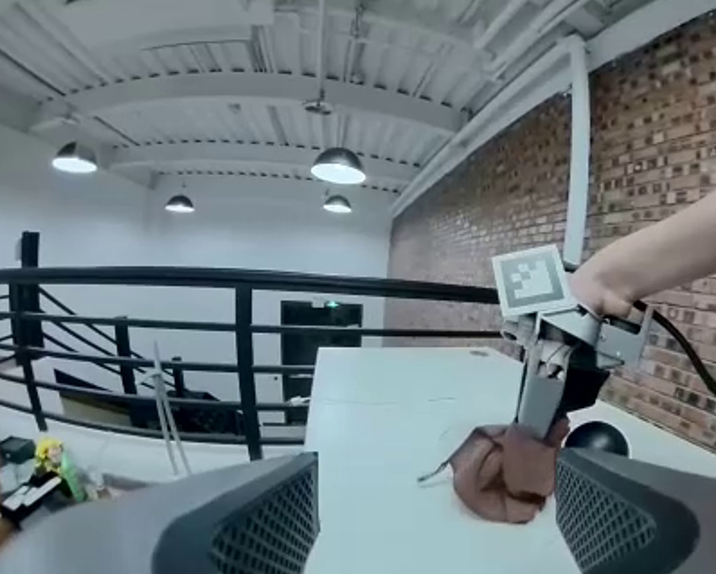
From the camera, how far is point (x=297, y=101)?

263.9 cm

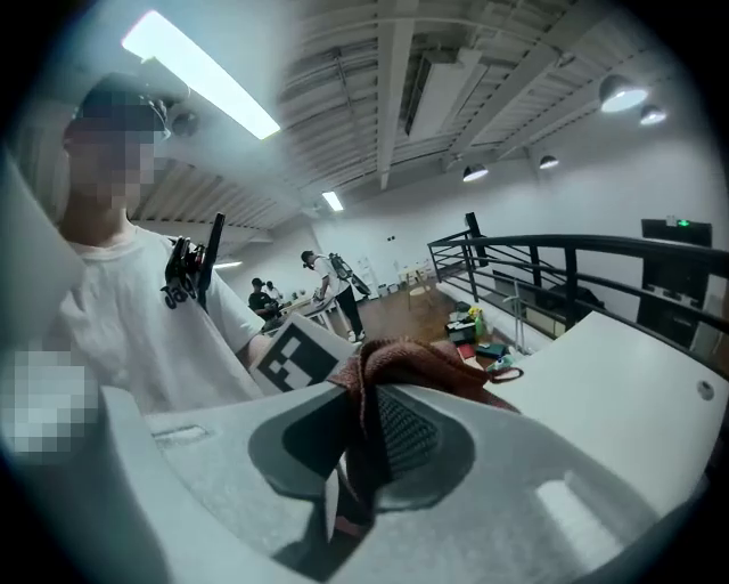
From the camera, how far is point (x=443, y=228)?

422.0 cm

